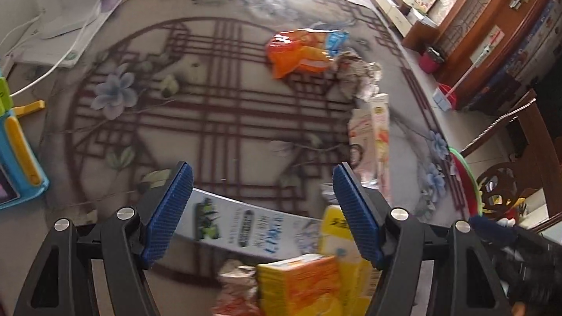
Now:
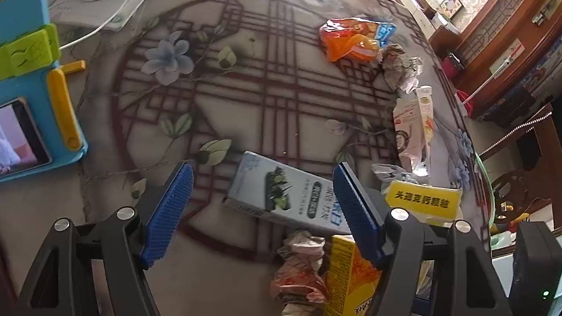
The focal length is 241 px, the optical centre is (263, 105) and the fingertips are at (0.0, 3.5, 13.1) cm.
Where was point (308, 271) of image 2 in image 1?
[243, 299]
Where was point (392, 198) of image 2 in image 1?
[327, 225]
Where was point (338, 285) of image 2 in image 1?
[277, 312]
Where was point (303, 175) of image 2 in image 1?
[234, 204]
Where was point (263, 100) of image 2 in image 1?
[203, 127]
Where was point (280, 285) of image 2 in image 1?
[216, 313]
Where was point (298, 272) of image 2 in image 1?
[234, 300]
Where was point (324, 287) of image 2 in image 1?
out of view
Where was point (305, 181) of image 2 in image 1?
[235, 210]
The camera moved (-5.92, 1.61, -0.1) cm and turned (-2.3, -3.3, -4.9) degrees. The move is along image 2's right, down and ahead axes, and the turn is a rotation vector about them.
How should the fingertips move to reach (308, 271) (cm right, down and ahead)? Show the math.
Match in image 1: (243, 299)
Lens distortion: too large to triangulate
Depth ≈ 16.0 cm
Right of the camera ≈ 3.7 cm
Down from the camera ≈ 13.5 cm
Offset = (right, down, depth) - fingertips = (3.7, 13.5, 16.0) - (0.0, 3.5, 13.1) = (3.7, 10.0, 2.9) cm
Between the fingers? no
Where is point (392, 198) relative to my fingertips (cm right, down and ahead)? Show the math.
Match in image 1: (327, 225)
Lens distortion: too large to triangulate
Depth ≈ 18.5 cm
Right of the camera ≈ 11.8 cm
Down from the camera ≈ 8.5 cm
Offset = (right, down, depth) - fingertips = (11.8, 8.5, 18.5) - (0.0, 3.5, 13.1) = (11.8, 5.0, 5.4) cm
Between the fingers? no
